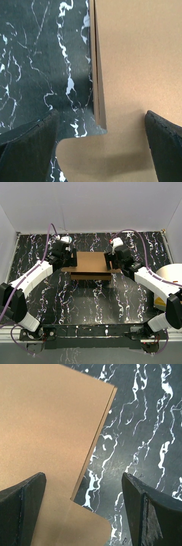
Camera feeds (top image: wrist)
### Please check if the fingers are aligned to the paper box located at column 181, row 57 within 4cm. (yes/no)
no

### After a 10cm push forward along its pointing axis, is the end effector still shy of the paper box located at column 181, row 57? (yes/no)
no

